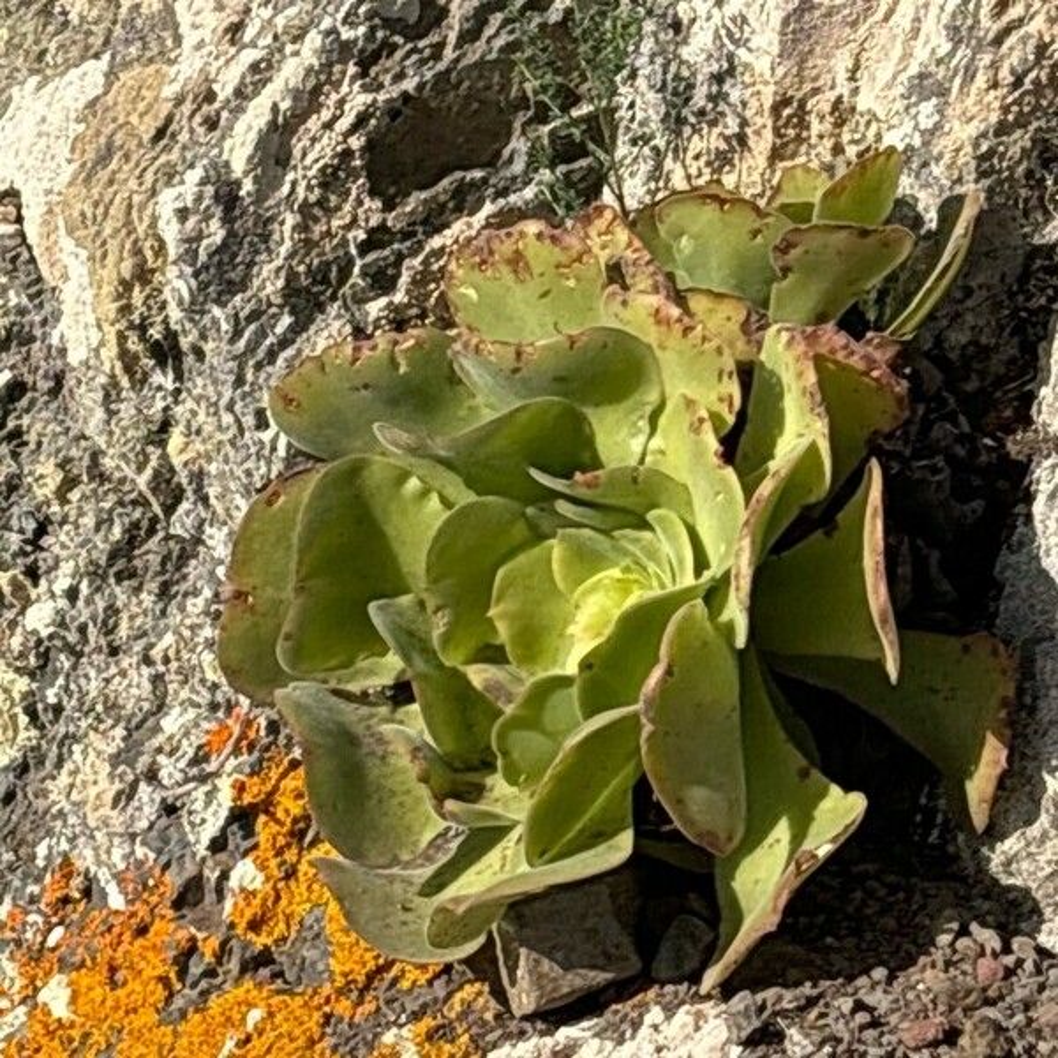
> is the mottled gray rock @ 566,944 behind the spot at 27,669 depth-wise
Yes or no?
No
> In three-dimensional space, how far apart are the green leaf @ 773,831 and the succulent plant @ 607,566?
About 9.6 centimeters
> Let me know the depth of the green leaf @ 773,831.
About 76.1 centimeters
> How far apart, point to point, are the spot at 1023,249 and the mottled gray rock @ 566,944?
About 24.7 centimeters
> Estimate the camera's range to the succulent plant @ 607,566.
About 81.1 centimeters
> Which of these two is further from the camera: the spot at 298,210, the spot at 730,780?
The spot at 298,210
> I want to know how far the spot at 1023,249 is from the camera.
About 85.0 centimeters
